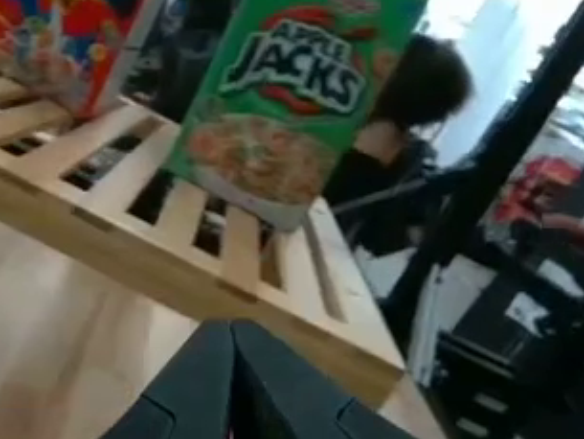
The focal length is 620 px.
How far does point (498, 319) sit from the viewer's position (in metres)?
3.48

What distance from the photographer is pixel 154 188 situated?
0.27 meters

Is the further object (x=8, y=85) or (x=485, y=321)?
(x=485, y=321)

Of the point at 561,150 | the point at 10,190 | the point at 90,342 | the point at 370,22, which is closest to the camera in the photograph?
the point at 10,190

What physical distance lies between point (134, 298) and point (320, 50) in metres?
0.35

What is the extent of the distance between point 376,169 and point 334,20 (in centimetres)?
199.4

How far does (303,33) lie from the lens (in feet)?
0.92

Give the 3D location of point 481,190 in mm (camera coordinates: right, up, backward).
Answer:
(223, 34, -804)

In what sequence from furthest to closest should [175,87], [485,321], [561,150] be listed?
[561,150] → [485,321] → [175,87]

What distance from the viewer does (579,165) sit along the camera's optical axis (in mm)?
3795

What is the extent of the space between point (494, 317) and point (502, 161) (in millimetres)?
2898

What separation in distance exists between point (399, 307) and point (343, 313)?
60.6 cm

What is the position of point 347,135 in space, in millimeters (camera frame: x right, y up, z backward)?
(23, 38, -291)

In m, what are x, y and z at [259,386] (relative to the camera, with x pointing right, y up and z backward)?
(-0.004, -0.021, -0.080)

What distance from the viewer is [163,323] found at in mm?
544

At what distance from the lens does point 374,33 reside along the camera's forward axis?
28.0 cm

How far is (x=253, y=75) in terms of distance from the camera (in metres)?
0.28

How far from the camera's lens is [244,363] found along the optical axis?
8.6cm

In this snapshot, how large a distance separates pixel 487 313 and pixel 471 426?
2804 millimetres

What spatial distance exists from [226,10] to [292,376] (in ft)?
1.83

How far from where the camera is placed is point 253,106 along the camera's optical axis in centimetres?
28.8

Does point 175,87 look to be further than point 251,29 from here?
Yes

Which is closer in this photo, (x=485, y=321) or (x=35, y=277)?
(x=35, y=277)
